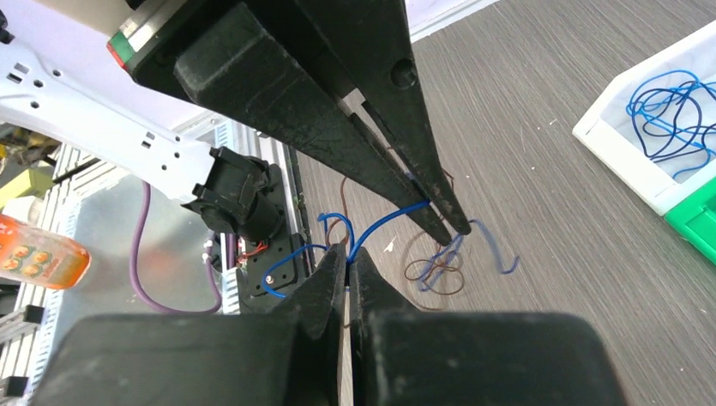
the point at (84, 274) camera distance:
636 millimeters.
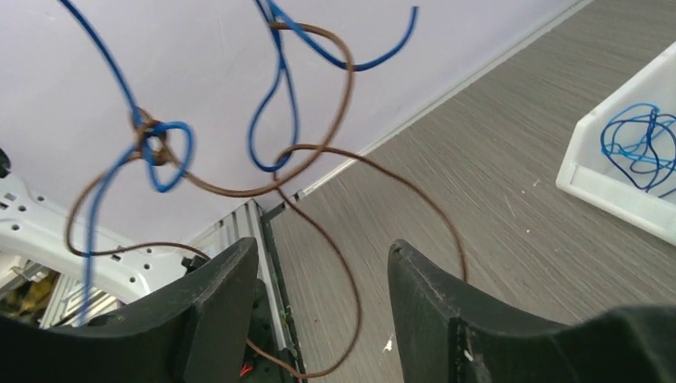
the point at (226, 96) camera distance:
646 millimeters.
